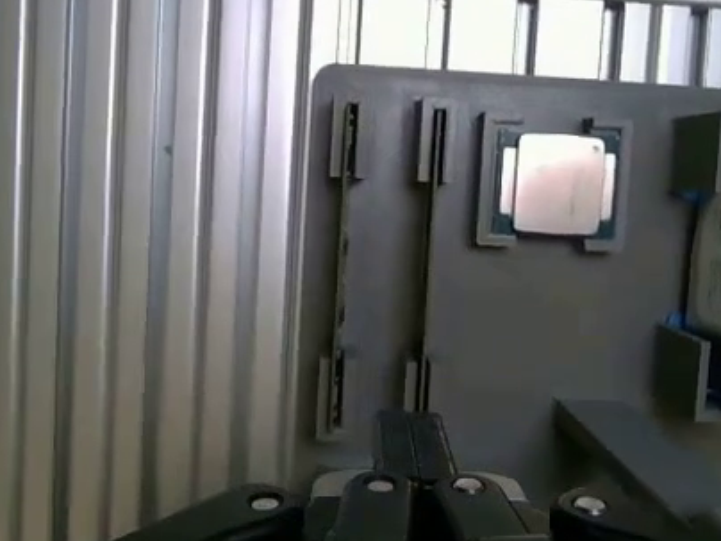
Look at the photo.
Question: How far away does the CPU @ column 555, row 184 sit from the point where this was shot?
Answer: Its depth is about 29.9 centimetres.

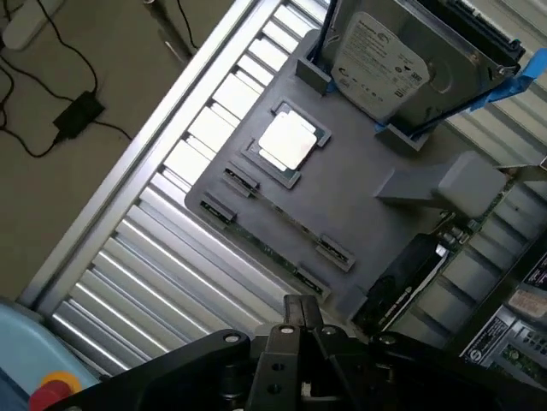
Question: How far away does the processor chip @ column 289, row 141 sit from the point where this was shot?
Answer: Its depth is about 30.3 centimetres.

